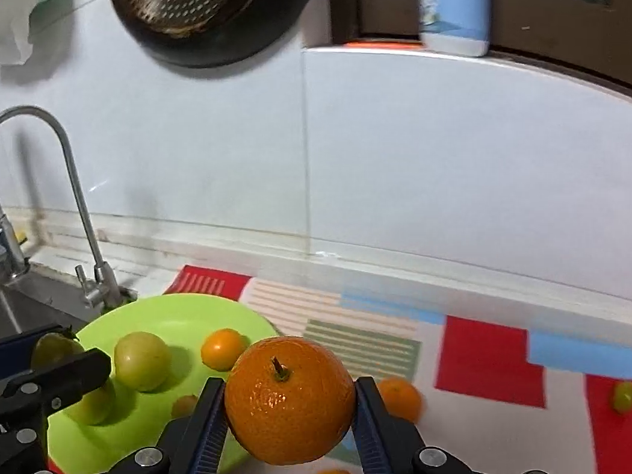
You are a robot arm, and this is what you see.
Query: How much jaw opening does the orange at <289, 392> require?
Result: 3.7 cm.
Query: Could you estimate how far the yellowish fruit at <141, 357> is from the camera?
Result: 26.6 cm.
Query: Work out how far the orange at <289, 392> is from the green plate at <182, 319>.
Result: 27.3 cm.
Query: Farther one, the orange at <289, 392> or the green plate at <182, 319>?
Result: The green plate.
